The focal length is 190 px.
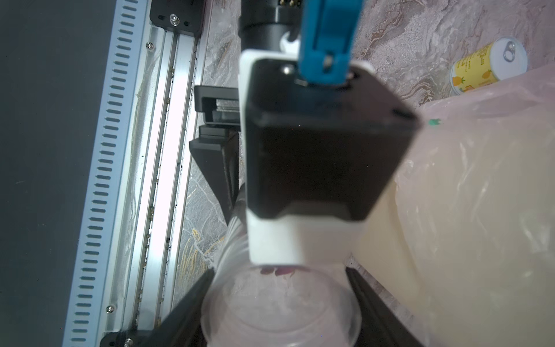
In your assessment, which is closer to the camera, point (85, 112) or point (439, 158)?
point (439, 158)

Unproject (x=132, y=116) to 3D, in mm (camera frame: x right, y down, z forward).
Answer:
(-210, -73, 281)

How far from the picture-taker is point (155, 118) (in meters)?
0.287

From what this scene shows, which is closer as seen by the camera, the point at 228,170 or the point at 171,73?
the point at 228,170

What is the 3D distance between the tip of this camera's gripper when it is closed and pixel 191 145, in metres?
0.082

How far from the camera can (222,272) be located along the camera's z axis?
7.1 cm

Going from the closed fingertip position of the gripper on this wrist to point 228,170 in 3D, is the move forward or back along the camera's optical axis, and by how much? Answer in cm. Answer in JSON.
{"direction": "forward", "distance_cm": 2.8}

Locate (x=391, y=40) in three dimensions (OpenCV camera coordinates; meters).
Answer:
(0.204, -0.217, 0.349)

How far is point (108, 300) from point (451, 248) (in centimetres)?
40.2

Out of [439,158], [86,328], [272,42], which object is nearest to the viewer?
[272,42]

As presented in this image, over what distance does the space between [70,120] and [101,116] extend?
3.8cm

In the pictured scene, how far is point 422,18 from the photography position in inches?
14.17

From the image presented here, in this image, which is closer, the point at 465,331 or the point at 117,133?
the point at 465,331

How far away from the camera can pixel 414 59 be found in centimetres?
35.6

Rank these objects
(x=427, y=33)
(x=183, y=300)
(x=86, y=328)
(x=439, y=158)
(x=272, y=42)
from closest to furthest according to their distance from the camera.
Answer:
(x=183, y=300)
(x=272, y=42)
(x=439, y=158)
(x=86, y=328)
(x=427, y=33)

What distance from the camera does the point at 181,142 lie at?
0.964ft

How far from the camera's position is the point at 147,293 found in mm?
284

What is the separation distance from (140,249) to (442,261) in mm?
352

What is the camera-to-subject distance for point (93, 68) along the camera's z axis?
10.80 inches

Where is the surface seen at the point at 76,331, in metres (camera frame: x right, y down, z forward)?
(-0.276, 0.206, 0.267)

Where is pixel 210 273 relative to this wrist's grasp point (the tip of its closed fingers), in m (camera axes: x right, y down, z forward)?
(-0.031, -0.008, -0.009)

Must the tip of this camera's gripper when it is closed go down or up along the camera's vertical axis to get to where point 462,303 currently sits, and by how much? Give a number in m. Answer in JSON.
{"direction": "down", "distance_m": 0.027}

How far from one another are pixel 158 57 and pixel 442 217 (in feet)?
1.245

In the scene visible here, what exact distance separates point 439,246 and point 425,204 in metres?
0.029

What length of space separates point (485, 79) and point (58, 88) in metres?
0.650

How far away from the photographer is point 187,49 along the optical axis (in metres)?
0.297

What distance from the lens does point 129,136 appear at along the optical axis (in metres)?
0.280
